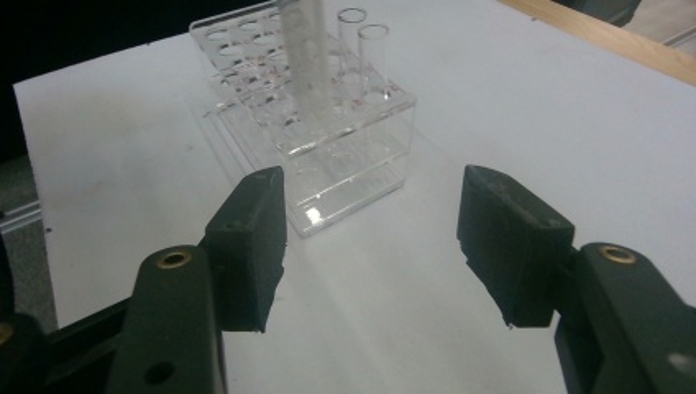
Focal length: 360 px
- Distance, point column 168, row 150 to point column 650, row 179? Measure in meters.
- around 0.350 meters
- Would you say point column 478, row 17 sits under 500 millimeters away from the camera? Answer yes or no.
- yes
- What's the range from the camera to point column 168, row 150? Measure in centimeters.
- around 27.4 centimeters
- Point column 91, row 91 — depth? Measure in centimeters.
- around 32.3 centimeters
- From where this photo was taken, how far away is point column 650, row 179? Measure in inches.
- around 9.7 inches
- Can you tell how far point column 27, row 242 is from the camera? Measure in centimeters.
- around 100.9 centimeters
